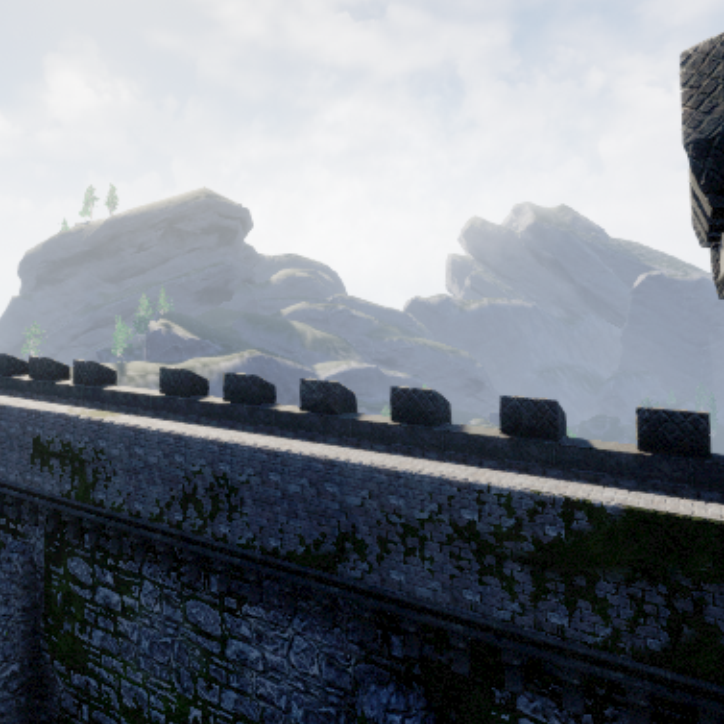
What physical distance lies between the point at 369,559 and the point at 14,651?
13289 mm

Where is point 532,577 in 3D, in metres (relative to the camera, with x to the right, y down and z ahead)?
(2.89, 3.71, 12.30)

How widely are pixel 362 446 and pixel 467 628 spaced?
238 inches

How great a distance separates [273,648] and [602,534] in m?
8.34

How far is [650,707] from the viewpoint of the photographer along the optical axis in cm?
1214

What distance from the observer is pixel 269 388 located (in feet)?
67.9

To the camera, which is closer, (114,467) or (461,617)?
(461,617)

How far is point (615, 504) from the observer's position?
38.0 feet

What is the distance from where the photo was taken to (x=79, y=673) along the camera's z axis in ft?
62.8

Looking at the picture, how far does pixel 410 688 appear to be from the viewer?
14.2 metres

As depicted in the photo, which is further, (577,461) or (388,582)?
(577,461)

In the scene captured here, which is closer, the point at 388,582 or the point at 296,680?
the point at 388,582

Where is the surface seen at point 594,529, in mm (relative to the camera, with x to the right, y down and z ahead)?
(3800, 2714, 11757)

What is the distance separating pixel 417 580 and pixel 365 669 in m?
2.83

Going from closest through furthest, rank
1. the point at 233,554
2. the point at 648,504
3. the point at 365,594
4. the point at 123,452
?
the point at 648,504 < the point at 365,594 < the point at 233,554 < the point at 123,452

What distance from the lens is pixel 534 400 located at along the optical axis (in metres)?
16.2

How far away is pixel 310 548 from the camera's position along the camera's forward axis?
1440cm

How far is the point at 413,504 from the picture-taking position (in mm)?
13187

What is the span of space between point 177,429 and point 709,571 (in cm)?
1157

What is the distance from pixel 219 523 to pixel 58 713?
1001 cm

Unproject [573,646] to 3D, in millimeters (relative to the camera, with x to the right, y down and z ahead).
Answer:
(3440, 4720, 12087)

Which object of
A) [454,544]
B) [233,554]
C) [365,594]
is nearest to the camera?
[454,544]

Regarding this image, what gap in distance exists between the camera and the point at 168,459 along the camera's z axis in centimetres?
1617
